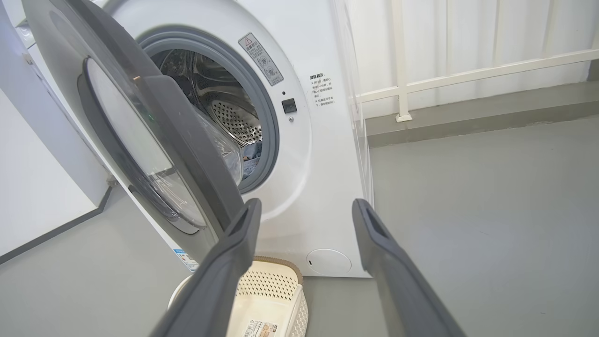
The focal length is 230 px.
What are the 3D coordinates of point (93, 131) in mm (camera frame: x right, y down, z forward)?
(-390, -71, 422)

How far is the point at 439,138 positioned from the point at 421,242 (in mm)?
637

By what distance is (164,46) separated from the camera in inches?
13.83

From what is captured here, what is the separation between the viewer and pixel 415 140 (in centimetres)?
103.0

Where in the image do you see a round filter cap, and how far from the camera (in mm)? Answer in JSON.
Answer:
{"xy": [329, 261], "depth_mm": 507}

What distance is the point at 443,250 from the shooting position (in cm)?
54.7

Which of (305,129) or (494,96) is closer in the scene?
(305,129)

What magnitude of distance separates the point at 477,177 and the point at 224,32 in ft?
2.767

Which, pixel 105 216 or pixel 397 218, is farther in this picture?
pixel 105 216

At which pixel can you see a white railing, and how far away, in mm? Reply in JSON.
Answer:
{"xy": [468, 75], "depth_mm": 942}

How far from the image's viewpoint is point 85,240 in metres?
1.132

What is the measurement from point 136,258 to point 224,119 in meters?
0.666

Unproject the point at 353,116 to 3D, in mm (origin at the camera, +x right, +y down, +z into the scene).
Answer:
(86, -83, 362)

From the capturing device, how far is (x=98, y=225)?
4.081 feet

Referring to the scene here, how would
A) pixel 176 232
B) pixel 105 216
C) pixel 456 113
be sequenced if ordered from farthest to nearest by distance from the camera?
pixel 105 216 > pixel 456 113 > pixel 176 232

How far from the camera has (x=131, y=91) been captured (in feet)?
0.554

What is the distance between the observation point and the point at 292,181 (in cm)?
43.6

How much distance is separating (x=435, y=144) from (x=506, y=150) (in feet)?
0.803

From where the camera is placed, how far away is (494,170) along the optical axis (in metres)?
0.746
